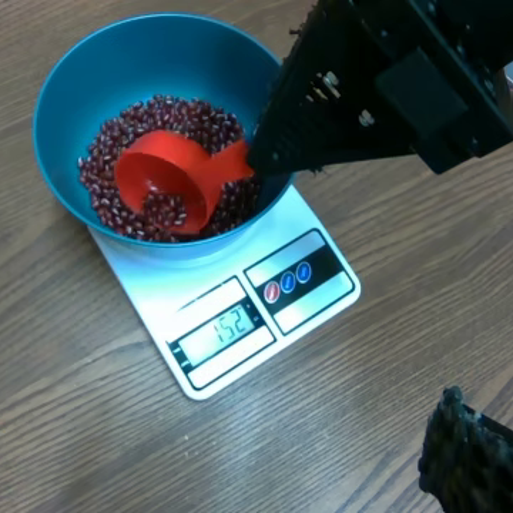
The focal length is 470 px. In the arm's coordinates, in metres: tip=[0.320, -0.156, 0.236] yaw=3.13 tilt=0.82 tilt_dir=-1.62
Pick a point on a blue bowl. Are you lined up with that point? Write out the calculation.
Blue bowl: at (184, 56)
Where the gripper would land if it went straight down: (195, 429)
Error right in the picture ≈ -0.016 m
Error up in the picture ≈ 0.253 m
Picture right, in the arm's axes = (cos(yaw), sin(yaw)) = (cos(3.13), sin(3.13)) = (-1.000, 0.012)
Picture up, in the arm's axes = (-sin(yaw), cos(yaw)) = (-0.012, -1.000)
Move = error right × picture right + error up × picture up = -0.016 × (-1.000, 0.012) + 0.253 × (-0.012, -1.000) = (0.013, -0.253) m
Goal = tip + move = (0.320, -0.156) + (0.013, -0.253) = (0.333, -0.409) m
Length of the move = √(0.013² + (-0.253)²) = 0.253 m
Lined up (within 0.02 m)? 0.253 ≥ 0.02, so no
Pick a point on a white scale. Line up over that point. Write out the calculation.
White scale: at (228, 305)
Where the gripper would land if it went straight down: (195, 429)
Error right in the picture ≈ 0.021 m
Error up in the picture ≈ 0.084 m
Picture right, in the arm's axes = (cos(yaw), sin(yaw)) = (cos(3.13), sin(3.13)) = (-1.000, 0.012)
Picture up, in the arm's axes = (-sin(yaw), cos(yaw)) = (-0.012, -1.000)
Move = error right × picture right + error up × picture up = 0.021 × (-1.000, 0.012) + 0.084 × (-0.012, -1.000) = (-0.022, -0.084) m
Goal = tip + move = (0.320, -0.156) + (-0.022, -0.084) = (0.298, -0.240) m
Length of the move = √((-0.022)² + (-0.084)²) = 0.087 m
Lined up to begin with (within 0.02 m)? 0.087 ≥ 0.02, so no
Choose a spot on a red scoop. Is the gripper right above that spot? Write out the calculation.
Red scoop: at (164, 166)
Where the gripper would land if it went straight down: (195, 429)
Error right in the picture ≈ -0.022 m
Error up in the picture ≈ 0.136 m
Picture right, in the arm's axes = (cos(yaw), sin(yaw)) = (cos(3.13), sin(3.13)) = (-1.000, 0.012)
Picture up, in the arm's axes = (-sin(yaw), cos(yaw)) = (-0.012, -1.000)
Move = error right × picture right + error up × picture up = -0.022 × (-1.000, 0.012) + 0.136 × (-0.012, -1.000) = (0.020, -0.136) m
Goal = tip + move = (0.320, -0.156) + (0.020, -0.136) = (0.340, -0.292) m
Length of the move = √(0.020² + (-0.136)²) = 0.137 m
Lined up (within 0.02 m)? 0.137 ≥ 0.02, so no
